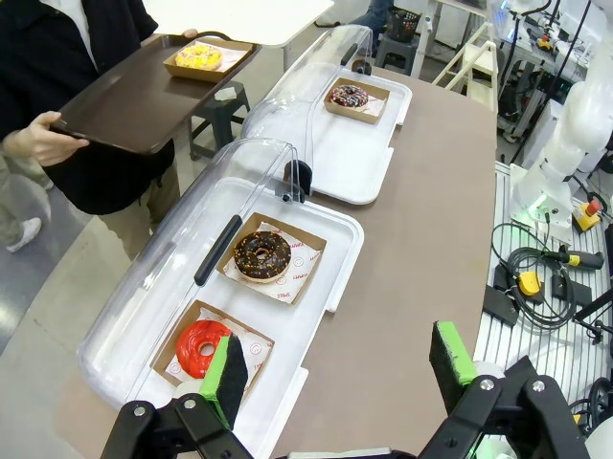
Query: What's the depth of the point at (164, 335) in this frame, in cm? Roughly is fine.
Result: roughly 49 centimeters
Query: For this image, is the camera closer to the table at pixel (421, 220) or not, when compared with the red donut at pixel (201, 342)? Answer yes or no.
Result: no
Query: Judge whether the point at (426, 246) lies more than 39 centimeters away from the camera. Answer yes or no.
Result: yes
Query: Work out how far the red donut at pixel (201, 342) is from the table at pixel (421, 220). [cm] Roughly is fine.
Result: roughly 46 centimeters
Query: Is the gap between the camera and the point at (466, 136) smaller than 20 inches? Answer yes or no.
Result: no
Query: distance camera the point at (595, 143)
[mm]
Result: roughly 574 millimeters
